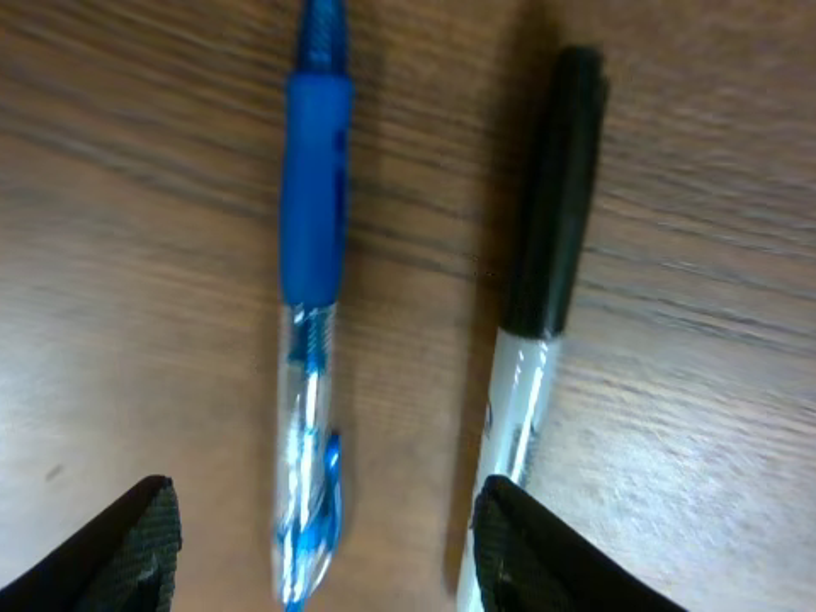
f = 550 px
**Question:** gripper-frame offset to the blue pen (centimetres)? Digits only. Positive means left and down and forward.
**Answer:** 0.1, -6.5, 2.6

